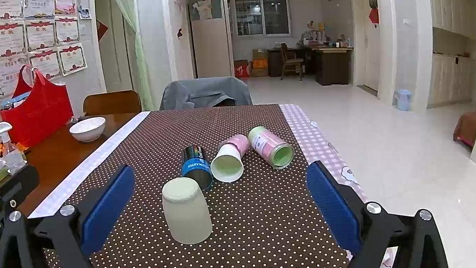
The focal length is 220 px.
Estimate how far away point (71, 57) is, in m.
1.31
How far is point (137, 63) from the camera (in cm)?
259.8
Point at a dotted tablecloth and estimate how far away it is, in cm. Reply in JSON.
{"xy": [254, 237], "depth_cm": 32.1}
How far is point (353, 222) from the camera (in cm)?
6.3
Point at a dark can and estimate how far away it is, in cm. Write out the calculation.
Position in the image: (197, 164)
Opposite edges: (181, 171), (210, 165)
Size in the image = sqrt((210 - 181)^2 + (171 - 165)^2) = 30 px
Physical size ≈ 6.5 cm
Depth = focal length * physical size / size in the image = 220 * 6.5 / 30 = 47.7 cm
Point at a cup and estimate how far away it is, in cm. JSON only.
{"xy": [187, 215], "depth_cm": 30.2}
